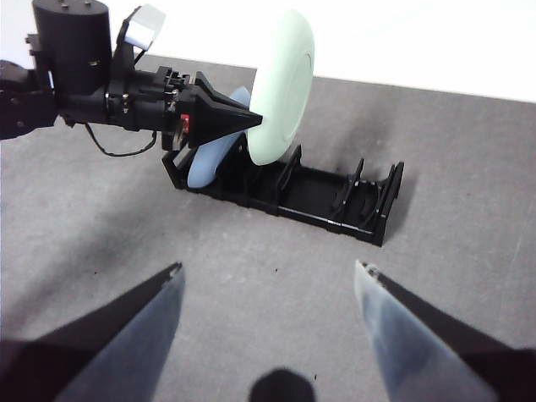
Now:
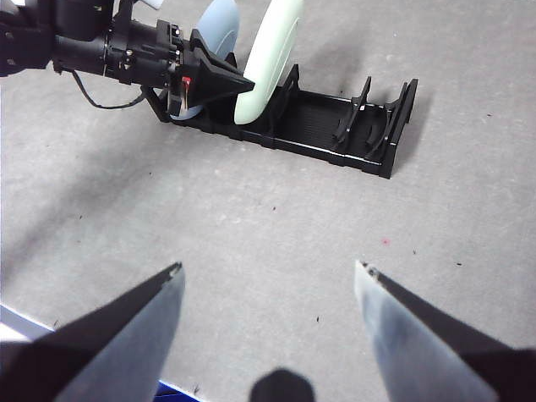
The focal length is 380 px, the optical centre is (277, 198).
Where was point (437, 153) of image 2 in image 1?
[423, 226]
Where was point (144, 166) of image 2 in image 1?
[158, 227]
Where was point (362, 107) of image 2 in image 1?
[356, 183]
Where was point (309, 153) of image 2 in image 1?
[309, 221]
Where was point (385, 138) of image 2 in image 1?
[377, 210]
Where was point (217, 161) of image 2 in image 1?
[225, 225]
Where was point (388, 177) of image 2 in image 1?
[380, 245]
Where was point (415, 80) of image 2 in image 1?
[401, 163]
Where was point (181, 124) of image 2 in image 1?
[194, 191]
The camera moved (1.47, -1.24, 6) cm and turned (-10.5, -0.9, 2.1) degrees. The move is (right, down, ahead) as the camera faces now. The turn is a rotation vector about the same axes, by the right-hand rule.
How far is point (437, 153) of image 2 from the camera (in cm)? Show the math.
Same point in image 1: (423, 226)
Lens distortion: small
Corrected for the turn = (423, 226) rotated by (10.5, 0.9, -2.1) degrees = (430, 151)
Parallax in x = 430 - 437 = -7 px, too small to triangulate
Depth by eye ≈ 54.5 cm
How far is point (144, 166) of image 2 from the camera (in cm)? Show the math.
Same point in image 1: (158, 227)
Lens distortion: small
Corrected for the turn = (158, 227) rotated by (10.5, 0.9, -2.1) degrees = (164, 161)
Parallax in x = 164 - 144 = 20 px
Pixels from centre = 164 - 277 = -113 px
Depth = (focal length * move right - pixels from centre * move ahead) / parallax = (380 * 1.47 - (-113) * 6) / 20 = (558.6 - (-678)) / 20 = 1236.6 / 20 = 61.8 cm
